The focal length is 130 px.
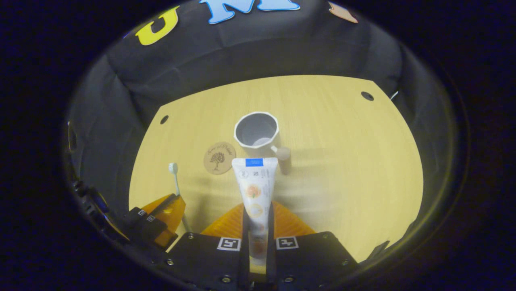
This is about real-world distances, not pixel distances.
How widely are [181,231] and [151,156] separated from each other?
11.75 inches

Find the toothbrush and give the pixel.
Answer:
(173, 168)

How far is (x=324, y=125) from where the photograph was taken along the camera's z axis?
0.972 ft

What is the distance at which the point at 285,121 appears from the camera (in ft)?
1.05

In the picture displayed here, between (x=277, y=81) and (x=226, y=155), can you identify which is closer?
(x=226, y=155)

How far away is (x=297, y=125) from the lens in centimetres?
31.0

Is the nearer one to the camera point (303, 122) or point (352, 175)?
point (352, 175)

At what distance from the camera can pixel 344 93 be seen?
32.7 centimetres

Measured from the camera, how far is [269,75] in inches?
17.73

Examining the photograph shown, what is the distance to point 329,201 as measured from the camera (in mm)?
217

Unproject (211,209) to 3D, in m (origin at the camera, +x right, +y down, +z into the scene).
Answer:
(-0.091, 0.124, 0.256)

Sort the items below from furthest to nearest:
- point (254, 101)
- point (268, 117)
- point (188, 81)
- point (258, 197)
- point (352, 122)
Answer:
1. point (188, 81)
2. point (254, 101)
3. point (352, 122)
4. point (268, 117)
5. point (258, 197)

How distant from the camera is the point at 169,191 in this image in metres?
0.29

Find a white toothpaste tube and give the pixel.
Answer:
[254,186]

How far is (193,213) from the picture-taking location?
257 mm

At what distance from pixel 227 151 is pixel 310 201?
0.707 feet

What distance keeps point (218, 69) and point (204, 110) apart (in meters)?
0.25

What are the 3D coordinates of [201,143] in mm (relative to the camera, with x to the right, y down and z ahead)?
(-140, -44, 333)

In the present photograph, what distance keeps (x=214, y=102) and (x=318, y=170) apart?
39.3cm
